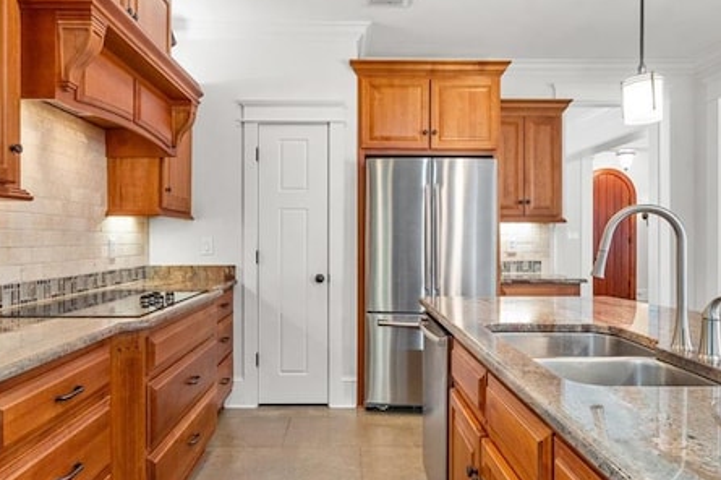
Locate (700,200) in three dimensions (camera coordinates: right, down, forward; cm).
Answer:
(310, -37, 465)

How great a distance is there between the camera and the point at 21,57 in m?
1.70

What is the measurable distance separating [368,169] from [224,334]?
59.3 inches

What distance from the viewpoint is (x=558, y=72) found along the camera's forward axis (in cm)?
460

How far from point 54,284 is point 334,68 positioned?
92.7 inches

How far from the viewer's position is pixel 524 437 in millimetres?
1126

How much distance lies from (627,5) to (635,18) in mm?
255

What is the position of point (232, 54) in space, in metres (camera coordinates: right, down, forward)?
(-0.96, -1.38, 3.68)

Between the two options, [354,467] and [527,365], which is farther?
[354,467]

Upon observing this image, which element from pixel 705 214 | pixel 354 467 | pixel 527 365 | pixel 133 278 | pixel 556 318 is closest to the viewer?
pixel 527 365

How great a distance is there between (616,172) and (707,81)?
4117 millimetres

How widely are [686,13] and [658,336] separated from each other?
3.14 metres

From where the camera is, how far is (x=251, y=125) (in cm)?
366

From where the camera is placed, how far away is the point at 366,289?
3.58 meters

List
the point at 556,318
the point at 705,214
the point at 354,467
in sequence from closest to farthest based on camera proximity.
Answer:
the point at 556,318, the point at 354,467, the point at 705,214

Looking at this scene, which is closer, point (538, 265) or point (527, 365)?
point (527, 365)

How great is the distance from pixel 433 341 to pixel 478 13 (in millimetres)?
2558

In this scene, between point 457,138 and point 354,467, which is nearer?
point 354,467

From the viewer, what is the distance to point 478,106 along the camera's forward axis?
3.72 meters

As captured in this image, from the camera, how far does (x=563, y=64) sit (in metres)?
4.56

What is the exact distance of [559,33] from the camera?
391 centimetres

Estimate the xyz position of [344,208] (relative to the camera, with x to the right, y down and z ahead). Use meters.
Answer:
(-0.12, -0.24, 3.71)

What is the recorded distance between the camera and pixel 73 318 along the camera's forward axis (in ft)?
6.00
